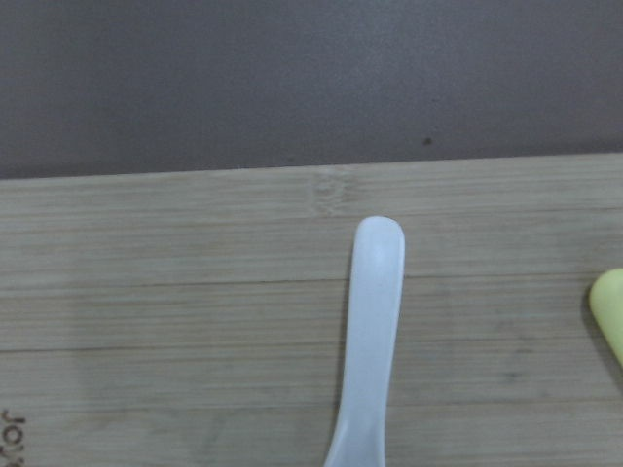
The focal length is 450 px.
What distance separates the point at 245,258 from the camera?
164mm

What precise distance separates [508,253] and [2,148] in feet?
0.667

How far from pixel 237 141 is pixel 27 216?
83mm

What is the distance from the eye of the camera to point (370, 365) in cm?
15.7

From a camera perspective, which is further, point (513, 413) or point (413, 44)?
point (413, 44)

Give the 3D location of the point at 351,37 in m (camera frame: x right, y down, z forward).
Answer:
(0.016, -0.079, 0.183)

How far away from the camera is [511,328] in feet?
0.524

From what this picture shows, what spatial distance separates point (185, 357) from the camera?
6.40 inches

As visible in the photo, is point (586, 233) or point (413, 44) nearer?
point (586, 233)

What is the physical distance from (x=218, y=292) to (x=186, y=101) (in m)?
0.080

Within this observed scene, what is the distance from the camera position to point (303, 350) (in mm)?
161

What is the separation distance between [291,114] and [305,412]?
0.114 meters

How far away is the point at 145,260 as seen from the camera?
0.165m

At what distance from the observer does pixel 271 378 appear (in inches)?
6.35

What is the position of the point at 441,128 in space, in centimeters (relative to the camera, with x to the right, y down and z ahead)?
(5.2, -4.1, 18.0)

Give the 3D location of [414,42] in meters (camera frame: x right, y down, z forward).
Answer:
(0.041, -0.077, 0.182)

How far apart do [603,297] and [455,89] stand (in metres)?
0.094

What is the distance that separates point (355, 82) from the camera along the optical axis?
0.182 meters

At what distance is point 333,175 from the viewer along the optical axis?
164 millimetres

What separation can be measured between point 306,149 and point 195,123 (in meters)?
0.046

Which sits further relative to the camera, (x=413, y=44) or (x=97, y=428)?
(x=413, y=44)
